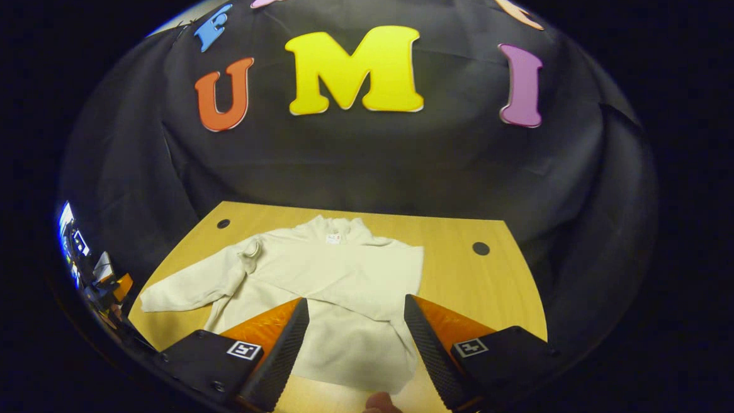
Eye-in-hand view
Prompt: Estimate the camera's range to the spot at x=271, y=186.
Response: 66.6 centimetres

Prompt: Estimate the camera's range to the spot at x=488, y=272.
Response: 43.0 centimetres

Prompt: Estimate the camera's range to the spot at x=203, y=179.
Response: 68.2 centimetres

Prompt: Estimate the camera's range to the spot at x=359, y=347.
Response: 27.2 centimetres

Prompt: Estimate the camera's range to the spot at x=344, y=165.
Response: 58.5 centimetres

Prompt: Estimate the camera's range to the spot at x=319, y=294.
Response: 37.5 centimetres

